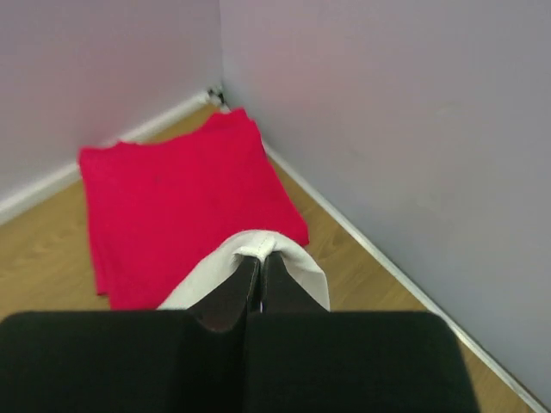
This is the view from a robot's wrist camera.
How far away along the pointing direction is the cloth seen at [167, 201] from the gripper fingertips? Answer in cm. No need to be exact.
About 20 cm.
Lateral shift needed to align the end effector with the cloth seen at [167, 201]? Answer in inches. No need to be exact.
Left: 5 in.
